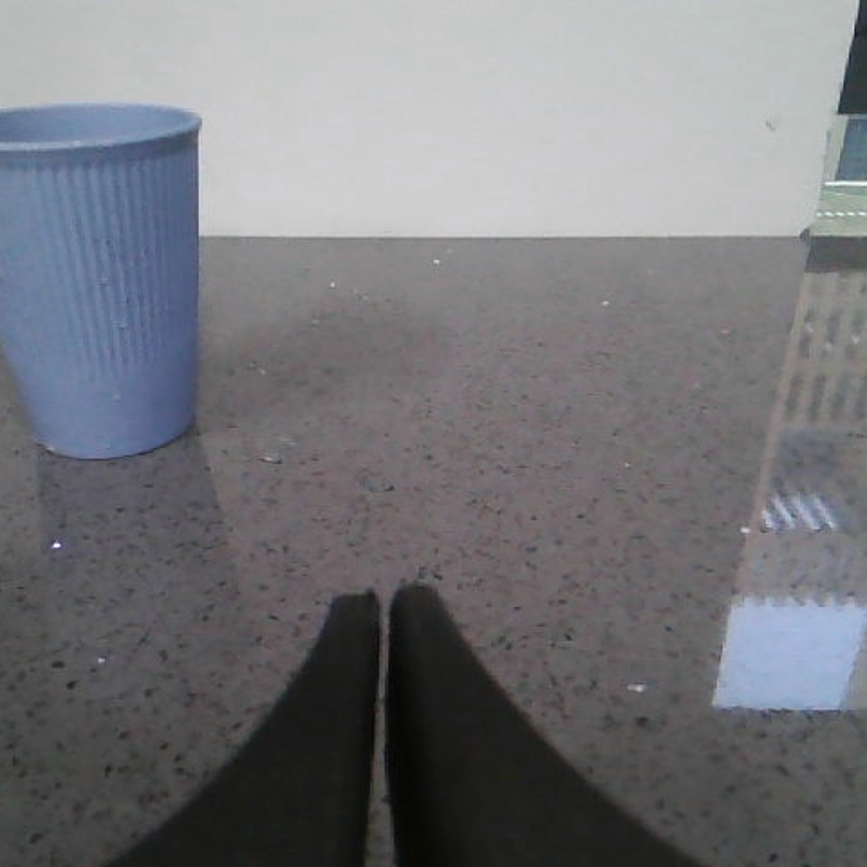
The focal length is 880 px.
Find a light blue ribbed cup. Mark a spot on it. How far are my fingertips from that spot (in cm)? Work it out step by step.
Where the fingertips would meet: at (396, 655), depth: about 11.7 cm
Light blue ribbed cup: at (73, 197), depth: about 25.2 cm
Ahead = object depth - fingertip depth = 25.2 - 11.7 = 13.5 cm
Right of the fingertips: about -9.1 cm
Down from the fingertips: about -9.3 cm
Straight-line distance = sqrt(ahead^2 + right^2 + down^2) = sqrt(13.5^2 + (-9.1)^2 + (-9.3)^2) = 18.7 cm
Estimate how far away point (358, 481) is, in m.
0.291
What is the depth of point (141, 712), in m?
0.202
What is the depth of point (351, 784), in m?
0.071
